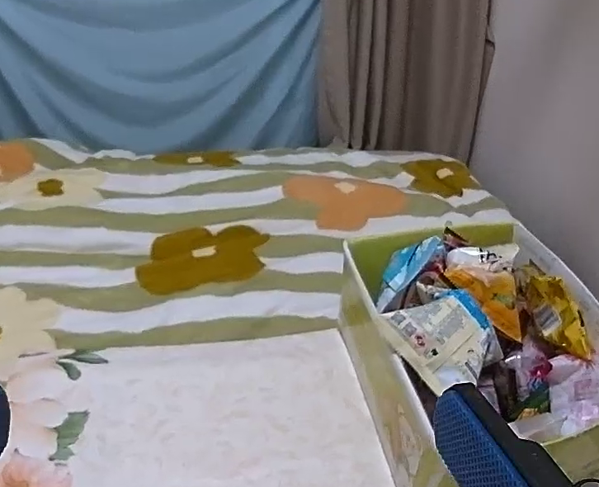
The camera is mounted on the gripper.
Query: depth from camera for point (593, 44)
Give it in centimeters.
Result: 103.5 centimeters
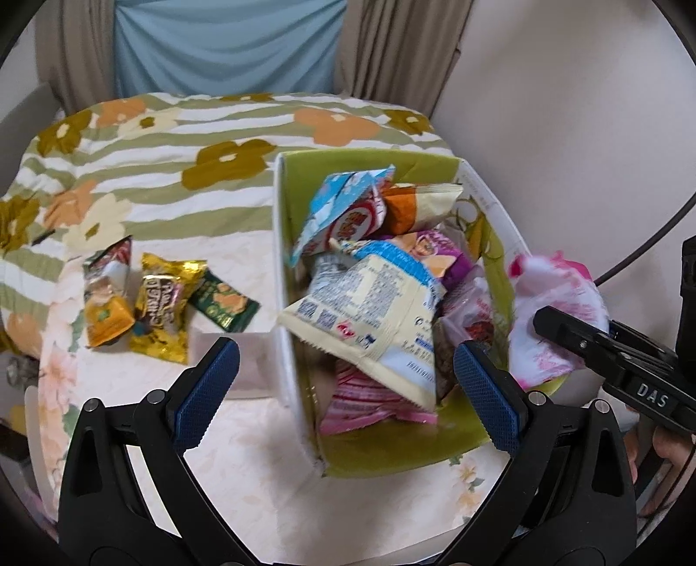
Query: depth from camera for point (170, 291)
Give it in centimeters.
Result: 23.5 centimeters
